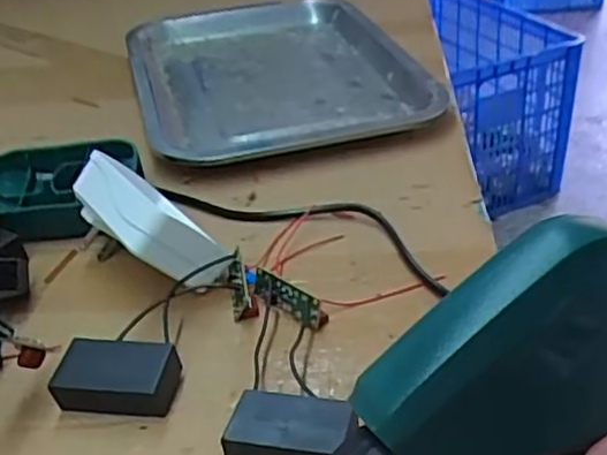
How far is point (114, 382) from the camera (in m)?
0.304
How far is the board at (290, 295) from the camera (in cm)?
35.5
